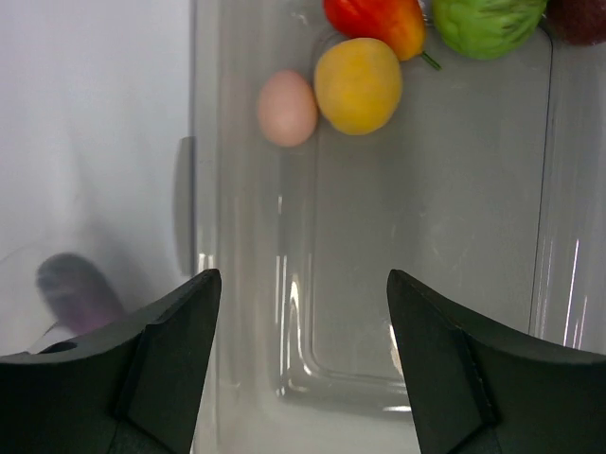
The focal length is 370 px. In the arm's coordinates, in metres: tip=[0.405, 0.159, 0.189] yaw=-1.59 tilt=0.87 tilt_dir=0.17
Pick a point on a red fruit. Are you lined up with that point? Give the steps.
Red fruit: pixel (578, 21)
Going straight down, the gripper lands at: (348, 248)
Error right in the picture ≈ 0.151 m
Error up in the picture ≈ 0.149 m
Picture right, in the arm's axes = (cos(yaw), sin(yaw)) = (cos(-1.59), sin(-1.59)) = (-0.019, -1.000)
Picture up, in the arm's axes = (-sin(yaw), cos(yaw)) = (1.000, -0.019)
Move = error right · picture right + error up · picture up = 0.151 · (-0.019, -1.000) + 0.149 · (1.000, -0.019) = (0.146, -0.154) m
Goal = tip + move = (0.405, 0.159) + (0.146, -0.154) = (0.551, 0.005) m
Distance to move = √(0.146² + (-0.154)²) = 0.212 m
Lined up (within 0.02 m)? 0.212 ≥ 0.02, so no
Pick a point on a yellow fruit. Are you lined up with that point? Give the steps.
Yellow fruit: pixel (358, 75)
Going straight down, the gripper lands at: (348, 248)
Error right in the picture ≈ 0.015 m
Error up in the picture ≈ 0.118 m
Picture right, in the arm's axes = (cos(yaw), sin(yaw)) = (cos(-1.59), sin(-1.59)) = (-0.019, -1.000)
Picture up, in the arm's axes = (-sin(yaw), cos(yaw)) = (1.000, -0.019)
Move = error right · picture right + error up · picture up = 0.015 · (-0.019, -1.000) + 0.118 · (1.000, -0.019) = (0.118, -0.017) m
Goal = tip + move = (0.405, 0.159) + (0.118, -0.017) = (0.523, 0.142) m
Distance to move = √(0.118² + (-0.017)²) = 0.119 m
Lined up (within 0.02 m)? 0.119 ≥ 0.02, so no
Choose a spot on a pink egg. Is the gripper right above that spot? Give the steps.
Pink egg: pixel (287, 108)
Going straight down, the gripper lands at: (348, 248)
Error right in the picture ≈ -0.038 m
Error up in the picture ≈ 0.105 m
Picture right, in the arm's axes = (cos(yaw), sin(yaw)) = (cos(-1.59), sin(-1.59)) = (-0.019, -1.000)
Picture up, in the arm's axes = (-sin(yaw), cos(yaw)) = (1.000, -0.019)
Move = error right · picture right + error up · picture up = -0.038 · (-0.019, -1.000) + 0.105 · (1.000, -0.019) = (0.106, 0.036) m
Goal = tip + move = (0.405, 0.159) + (0.106, 0.036) = (0.511, 0.195) m
Distance to move = √(0.106² + 0.036²) = 0.112 m
Lined up (within 0.02 m)? 0.112 ≥ 0.02, so no
